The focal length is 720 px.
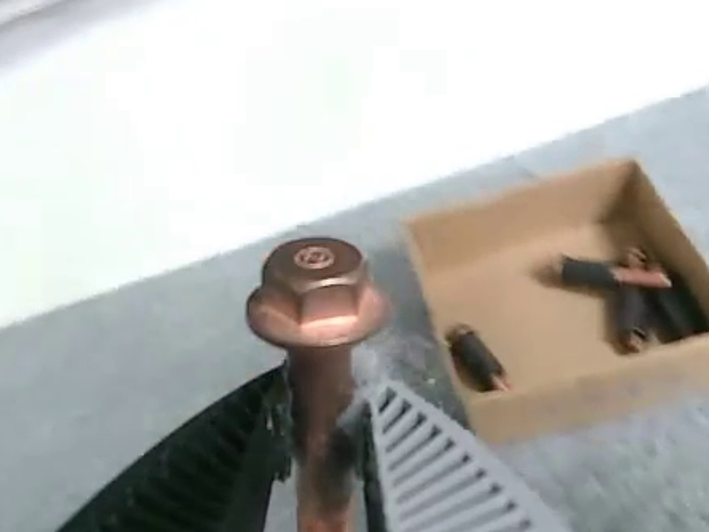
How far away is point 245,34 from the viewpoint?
476 millimetres

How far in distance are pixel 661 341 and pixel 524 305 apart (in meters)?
0.085

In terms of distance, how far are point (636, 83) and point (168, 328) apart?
0.410m

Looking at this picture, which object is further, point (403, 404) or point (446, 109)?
point (446, 109)

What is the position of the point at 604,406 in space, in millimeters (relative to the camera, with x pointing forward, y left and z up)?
(409, -139, -78)

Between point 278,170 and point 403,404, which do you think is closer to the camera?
point 403,404

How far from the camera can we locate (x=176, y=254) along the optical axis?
58.7 cm

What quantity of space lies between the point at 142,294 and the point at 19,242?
0.331 ft

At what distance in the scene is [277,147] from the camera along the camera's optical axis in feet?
1.774

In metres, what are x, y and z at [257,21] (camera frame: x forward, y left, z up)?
(0.472, 0.063, 0.159)

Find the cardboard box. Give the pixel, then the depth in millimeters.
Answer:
(610, 397), 403 millimeters

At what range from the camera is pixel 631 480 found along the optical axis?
395mm

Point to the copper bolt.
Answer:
(320, 312)

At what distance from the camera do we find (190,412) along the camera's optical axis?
0.490 meters

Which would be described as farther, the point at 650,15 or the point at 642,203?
the point at 650,15

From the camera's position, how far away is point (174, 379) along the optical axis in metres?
0.514

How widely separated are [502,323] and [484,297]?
25 millimetres

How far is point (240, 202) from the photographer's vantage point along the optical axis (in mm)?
566

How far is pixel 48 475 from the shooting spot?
48.4 cm
